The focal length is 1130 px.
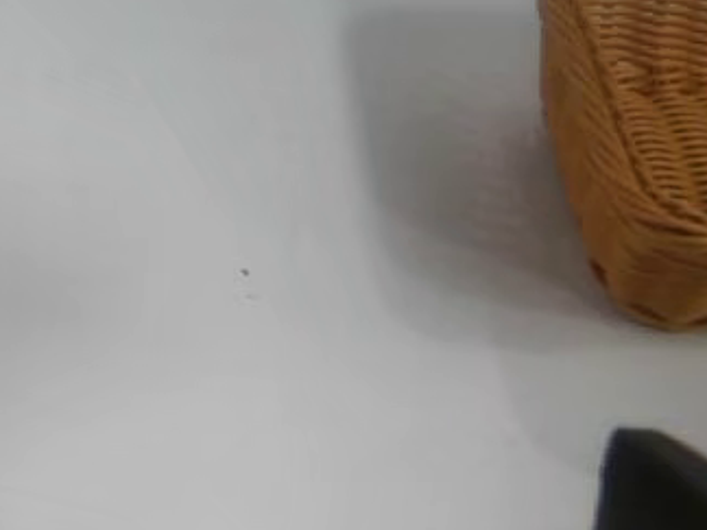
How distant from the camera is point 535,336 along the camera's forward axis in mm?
454

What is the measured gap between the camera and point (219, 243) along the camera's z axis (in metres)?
0.462

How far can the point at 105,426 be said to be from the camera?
1.315 ft

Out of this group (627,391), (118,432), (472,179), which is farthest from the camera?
(472,179)

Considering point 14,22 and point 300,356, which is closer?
point 300,356

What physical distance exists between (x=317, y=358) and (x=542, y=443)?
89mm

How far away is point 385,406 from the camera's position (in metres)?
0.423

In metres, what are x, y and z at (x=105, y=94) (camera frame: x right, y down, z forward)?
(-0.113, -0.078, 0.508)

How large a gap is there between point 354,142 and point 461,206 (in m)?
0.057

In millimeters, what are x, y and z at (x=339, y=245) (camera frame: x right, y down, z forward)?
(-6, -8, 470)

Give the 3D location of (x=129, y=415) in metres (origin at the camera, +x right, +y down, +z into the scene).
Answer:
(-0.081, 0.055, 0.405)

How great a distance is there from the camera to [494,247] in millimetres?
480

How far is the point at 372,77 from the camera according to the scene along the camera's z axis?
0.539m

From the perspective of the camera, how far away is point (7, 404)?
1.314ft

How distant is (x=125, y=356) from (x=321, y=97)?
0.170 m

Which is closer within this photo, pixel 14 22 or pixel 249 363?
pixel 249 363

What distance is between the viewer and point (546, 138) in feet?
1.729

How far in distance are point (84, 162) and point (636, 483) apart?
15.69 inches

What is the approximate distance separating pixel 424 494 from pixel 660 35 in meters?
0.261

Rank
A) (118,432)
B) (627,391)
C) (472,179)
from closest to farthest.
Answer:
1. (118,432)
2. (627,391)
3. (472,179)

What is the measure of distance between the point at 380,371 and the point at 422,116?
5.76 inches

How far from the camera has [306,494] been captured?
0.396 metres
